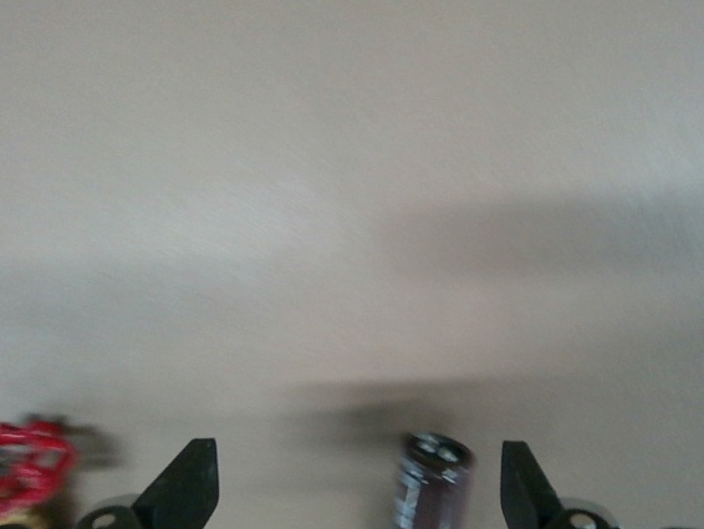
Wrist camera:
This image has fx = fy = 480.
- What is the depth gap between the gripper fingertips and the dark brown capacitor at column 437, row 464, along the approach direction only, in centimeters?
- 1.9 cm.
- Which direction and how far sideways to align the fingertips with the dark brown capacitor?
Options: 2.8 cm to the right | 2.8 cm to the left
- 2.8 cm to the right
